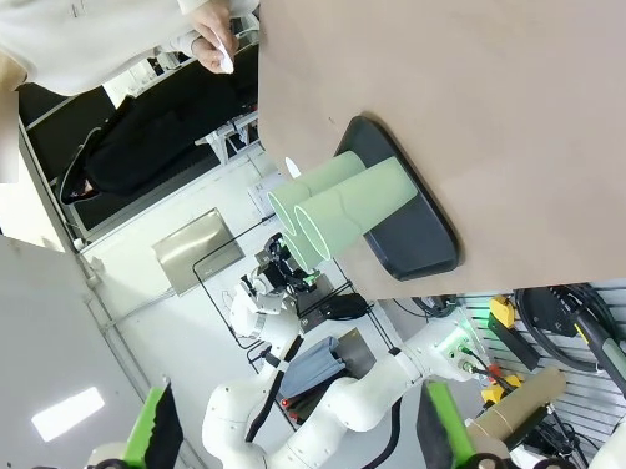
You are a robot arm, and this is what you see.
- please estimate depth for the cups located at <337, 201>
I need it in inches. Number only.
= 22.8
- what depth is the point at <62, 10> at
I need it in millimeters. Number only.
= 675
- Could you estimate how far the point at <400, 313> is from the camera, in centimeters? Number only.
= 404.8
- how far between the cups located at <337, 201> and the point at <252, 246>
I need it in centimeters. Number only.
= 404.9
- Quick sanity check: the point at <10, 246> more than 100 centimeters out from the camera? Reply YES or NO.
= YES
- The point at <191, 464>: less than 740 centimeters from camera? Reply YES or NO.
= YES
